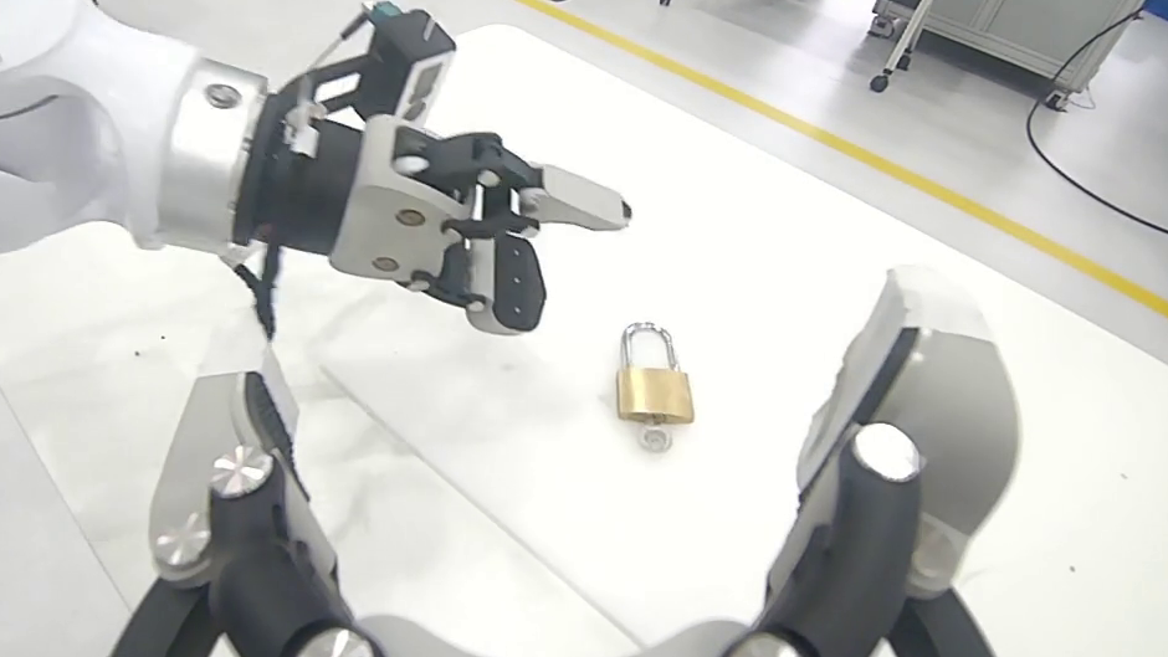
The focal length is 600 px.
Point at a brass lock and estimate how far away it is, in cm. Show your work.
Location: (655, 396)
Opposite edges: (616, 391), (688, 381)
Size in the image = sqrt((688 - 616)^2 + (391 - 381)^2) = 73 px
Real size ≈ 4.6 cm
Depth = focal length * real size / size in the image = 600 * 4.6 / 73 = 37.8 cm
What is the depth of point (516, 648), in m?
0.27
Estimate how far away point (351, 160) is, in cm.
23.1
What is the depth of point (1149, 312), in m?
1.59
